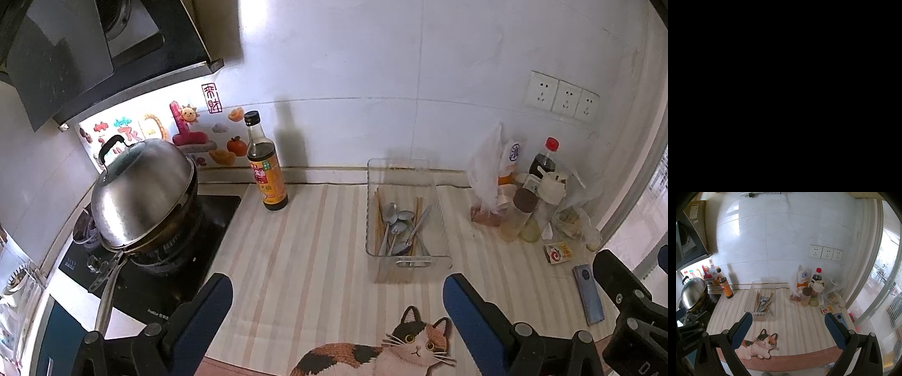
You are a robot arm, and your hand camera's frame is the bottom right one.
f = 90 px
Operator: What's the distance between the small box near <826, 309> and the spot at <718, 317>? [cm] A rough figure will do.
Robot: 71
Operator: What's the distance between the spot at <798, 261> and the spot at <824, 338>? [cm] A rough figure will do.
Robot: 48
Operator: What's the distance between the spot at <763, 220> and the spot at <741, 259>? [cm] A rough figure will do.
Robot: 28
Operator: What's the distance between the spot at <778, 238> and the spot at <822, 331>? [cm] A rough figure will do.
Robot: 56
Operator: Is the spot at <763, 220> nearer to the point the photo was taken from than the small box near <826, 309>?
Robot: Yes.
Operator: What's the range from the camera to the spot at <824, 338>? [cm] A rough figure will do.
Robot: 38
